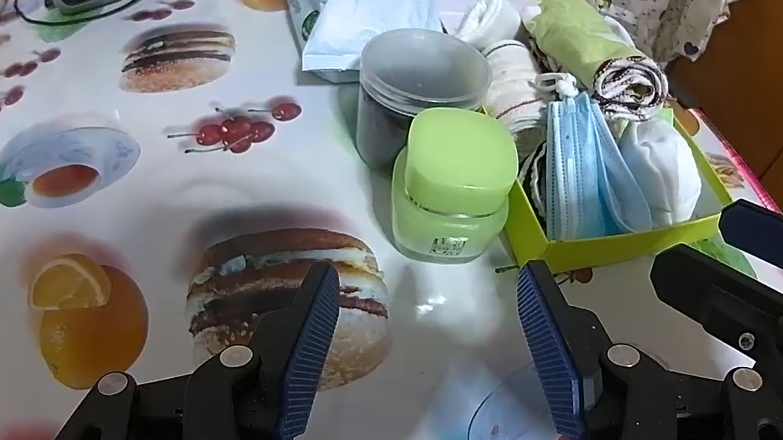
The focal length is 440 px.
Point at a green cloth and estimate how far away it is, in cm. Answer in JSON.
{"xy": [570, 33], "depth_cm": 23.6}
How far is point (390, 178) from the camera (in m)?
0.244
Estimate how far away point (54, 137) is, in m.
0.215
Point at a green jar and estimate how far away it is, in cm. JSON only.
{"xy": [456, 167], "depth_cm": 17.5}
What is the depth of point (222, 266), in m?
0.187
